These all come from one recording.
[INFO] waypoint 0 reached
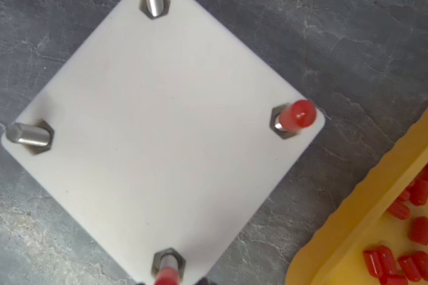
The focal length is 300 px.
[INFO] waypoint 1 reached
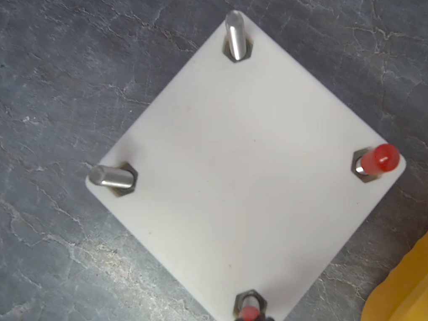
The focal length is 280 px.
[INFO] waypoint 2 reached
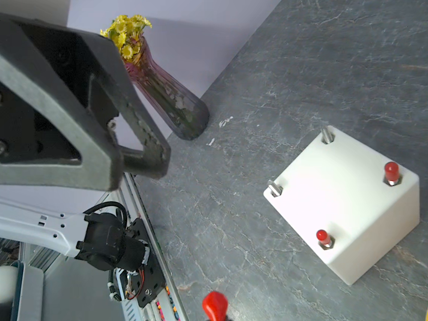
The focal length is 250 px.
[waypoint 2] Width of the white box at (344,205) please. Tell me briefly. Best guess: 14.3 centimetres.
